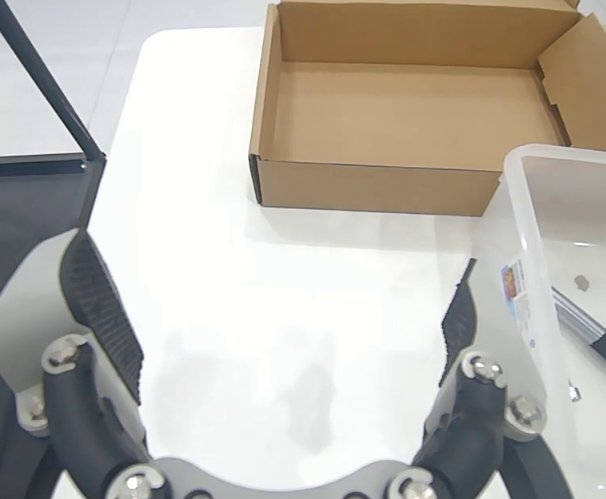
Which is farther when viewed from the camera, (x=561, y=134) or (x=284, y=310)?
(x=561, y=134)

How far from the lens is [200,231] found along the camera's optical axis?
333 mm

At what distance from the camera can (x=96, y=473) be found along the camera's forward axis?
2.56 inches

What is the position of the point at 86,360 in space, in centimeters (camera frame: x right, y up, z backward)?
(-4.8, -2.5, -8.0)

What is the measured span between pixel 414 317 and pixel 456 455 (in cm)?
23.9

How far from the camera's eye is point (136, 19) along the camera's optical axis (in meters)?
1.516

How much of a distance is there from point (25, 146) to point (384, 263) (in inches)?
57.55

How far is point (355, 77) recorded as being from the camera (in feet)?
1.415

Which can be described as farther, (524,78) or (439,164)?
(524,78)

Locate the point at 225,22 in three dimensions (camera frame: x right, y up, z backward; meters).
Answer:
(-0.314, 0.924, -1.503)

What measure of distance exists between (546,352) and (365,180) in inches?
6.47

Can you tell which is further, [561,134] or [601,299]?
[561,134]

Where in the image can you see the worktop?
(201, 156)

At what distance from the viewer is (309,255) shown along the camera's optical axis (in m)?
0.325

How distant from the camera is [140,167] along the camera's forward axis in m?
0.364

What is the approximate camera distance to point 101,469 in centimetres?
6.5

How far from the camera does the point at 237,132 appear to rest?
384 millimetres

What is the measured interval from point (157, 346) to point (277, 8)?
1.122ft
